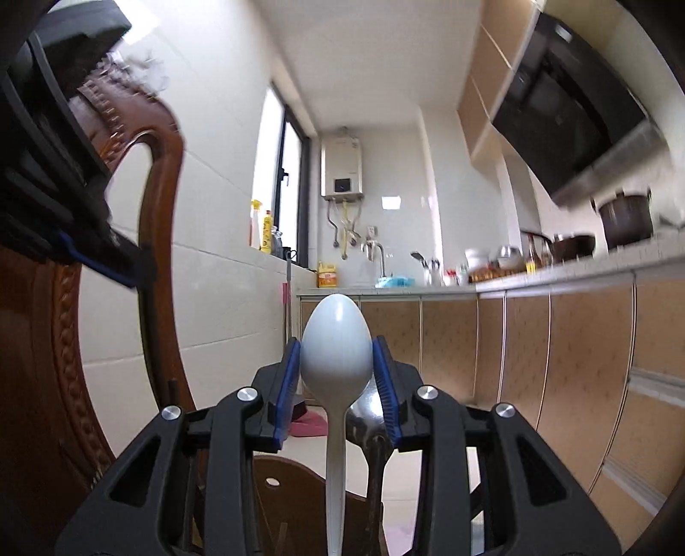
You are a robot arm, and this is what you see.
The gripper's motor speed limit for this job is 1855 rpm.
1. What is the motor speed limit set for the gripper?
1855 rpm
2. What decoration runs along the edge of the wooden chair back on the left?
A carved, bead-like trim
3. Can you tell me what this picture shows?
A black gripper with blue pads is around a white spoon, with a metal spoon just behind it, in a tiled kitchen with tan cabinets, a counter and a wall-mounted water heater.
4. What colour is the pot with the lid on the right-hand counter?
The pot is dark, close to black.
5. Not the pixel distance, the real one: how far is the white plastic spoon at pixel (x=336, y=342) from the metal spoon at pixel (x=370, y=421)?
It's about 0.08 m.
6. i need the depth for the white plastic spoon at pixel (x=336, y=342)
The depth is 0.11 m.
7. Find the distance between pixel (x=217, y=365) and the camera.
About 0.80 m.
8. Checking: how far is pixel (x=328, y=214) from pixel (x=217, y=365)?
Just about 1.69 m.
